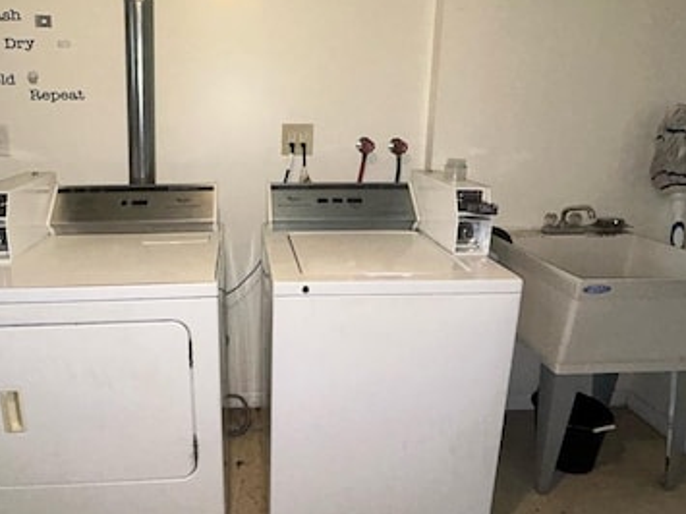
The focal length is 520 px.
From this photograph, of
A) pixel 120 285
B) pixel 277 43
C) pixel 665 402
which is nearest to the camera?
pixel 120 285

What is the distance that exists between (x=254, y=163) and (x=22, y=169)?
0.96 meters

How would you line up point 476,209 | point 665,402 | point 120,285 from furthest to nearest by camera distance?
1. point 665,402
2. point 476,209
3. point 120,285

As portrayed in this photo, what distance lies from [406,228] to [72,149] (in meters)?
1.37

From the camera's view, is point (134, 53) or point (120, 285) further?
point (134, 53)

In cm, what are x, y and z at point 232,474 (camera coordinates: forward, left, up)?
(200, 44, -82)

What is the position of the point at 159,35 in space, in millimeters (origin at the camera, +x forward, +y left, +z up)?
(1907, 724, 871)

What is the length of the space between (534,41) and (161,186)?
1565 mm

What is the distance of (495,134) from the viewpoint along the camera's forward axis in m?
2.24

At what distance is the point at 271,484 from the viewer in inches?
62.5

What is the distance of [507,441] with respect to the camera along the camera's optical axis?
7.82 feet

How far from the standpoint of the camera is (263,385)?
2.36 meters

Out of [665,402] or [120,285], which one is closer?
[120,285]

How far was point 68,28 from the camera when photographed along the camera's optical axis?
1828mm

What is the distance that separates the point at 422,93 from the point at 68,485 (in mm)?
1894

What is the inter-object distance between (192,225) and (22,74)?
3.02 ft

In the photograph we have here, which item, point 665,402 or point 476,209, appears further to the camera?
point 665,402

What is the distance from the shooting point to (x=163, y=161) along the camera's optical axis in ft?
6.73

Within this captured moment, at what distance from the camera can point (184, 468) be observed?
1478 millimetres

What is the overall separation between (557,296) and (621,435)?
3.40 feet

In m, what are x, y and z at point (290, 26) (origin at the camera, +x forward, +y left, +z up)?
(2.01, 0.22, 0.92)

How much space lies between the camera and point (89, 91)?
6.28 ft

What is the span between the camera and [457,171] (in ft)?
6.51
